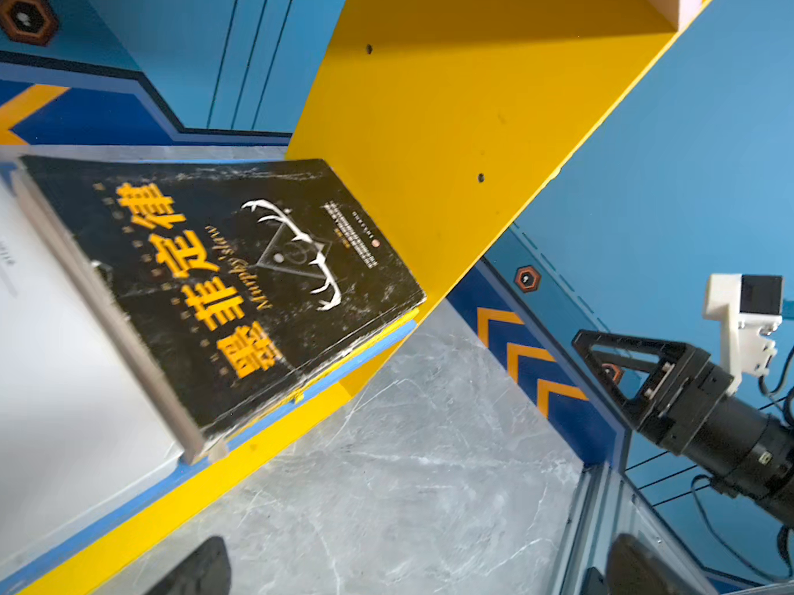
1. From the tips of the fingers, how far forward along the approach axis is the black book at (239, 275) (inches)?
6.1 in
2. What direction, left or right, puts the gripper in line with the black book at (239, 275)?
left
